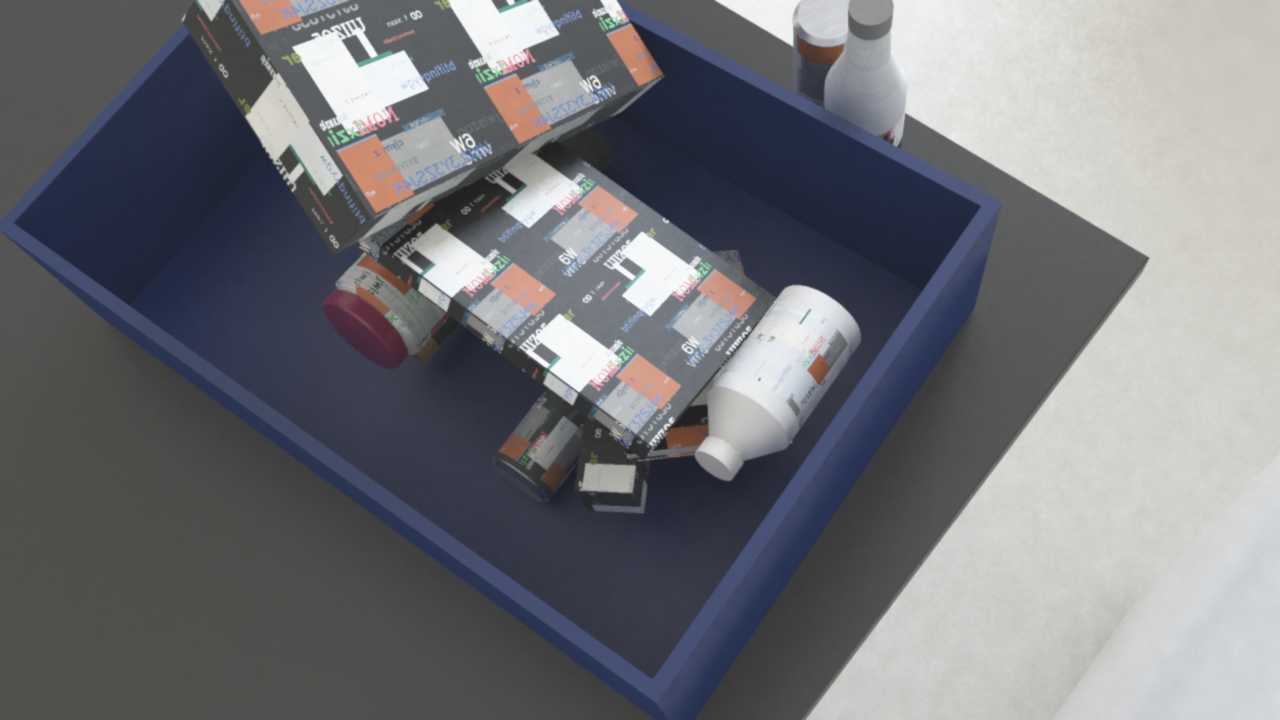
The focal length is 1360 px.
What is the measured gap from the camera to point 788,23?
6.833 ft

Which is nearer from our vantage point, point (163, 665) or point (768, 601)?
point (768, 601)

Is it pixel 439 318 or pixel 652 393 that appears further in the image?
pixel 439 318

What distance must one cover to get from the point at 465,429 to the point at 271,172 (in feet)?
1.01

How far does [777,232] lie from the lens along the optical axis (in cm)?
110.5

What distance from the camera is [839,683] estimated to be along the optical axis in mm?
1697

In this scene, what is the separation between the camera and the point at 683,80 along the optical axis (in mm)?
1027

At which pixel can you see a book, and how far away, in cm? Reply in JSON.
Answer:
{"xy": [579, 289], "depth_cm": 89.8}

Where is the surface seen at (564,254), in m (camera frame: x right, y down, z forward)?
(-0.051, -0.071, 0.912)

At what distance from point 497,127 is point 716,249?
0.892 ft

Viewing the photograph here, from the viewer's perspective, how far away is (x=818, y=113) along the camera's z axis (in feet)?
3.12

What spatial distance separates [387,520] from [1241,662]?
0.59m

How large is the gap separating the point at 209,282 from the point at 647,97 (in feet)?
1.32

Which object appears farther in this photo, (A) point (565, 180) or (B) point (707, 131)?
(B) point (707, 131)

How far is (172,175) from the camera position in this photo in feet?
3.65

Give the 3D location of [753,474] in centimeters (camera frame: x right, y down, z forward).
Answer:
(8.6, 8.7, 102.9)

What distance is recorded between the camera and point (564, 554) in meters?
1.02

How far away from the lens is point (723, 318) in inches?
36.26
